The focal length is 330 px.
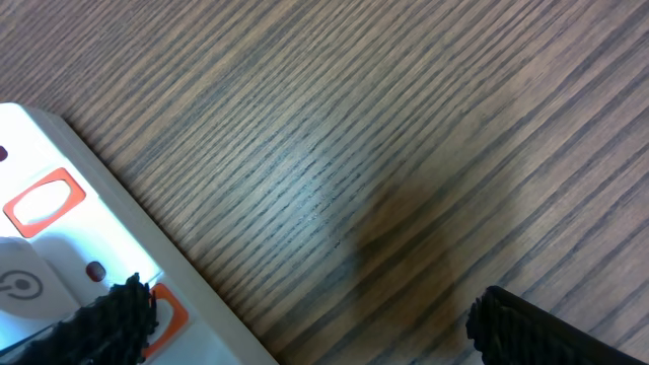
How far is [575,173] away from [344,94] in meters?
0.083

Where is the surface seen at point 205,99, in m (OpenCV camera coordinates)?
(-0.045, -0.031, 0.127)

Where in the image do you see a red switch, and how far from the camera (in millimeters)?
(42, 199), 107 millimeters

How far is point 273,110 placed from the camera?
123 mm

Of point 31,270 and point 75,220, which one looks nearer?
point 31,270

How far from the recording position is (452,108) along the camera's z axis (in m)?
0.115

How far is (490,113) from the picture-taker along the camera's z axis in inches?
4.47

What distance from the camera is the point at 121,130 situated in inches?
5.12

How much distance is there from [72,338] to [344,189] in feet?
0.272

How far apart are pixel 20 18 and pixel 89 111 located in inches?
2.15

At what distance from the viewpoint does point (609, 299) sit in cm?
10.4

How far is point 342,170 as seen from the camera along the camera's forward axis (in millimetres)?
118

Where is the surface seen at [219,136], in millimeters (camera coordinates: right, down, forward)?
(-39, -17, 125)

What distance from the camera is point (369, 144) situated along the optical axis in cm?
11.8

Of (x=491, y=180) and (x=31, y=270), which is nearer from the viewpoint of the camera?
(x=31, y=270)

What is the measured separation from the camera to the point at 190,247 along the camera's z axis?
122 mm

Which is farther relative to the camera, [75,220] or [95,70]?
[95,70]

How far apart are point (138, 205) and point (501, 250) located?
13.1 cm
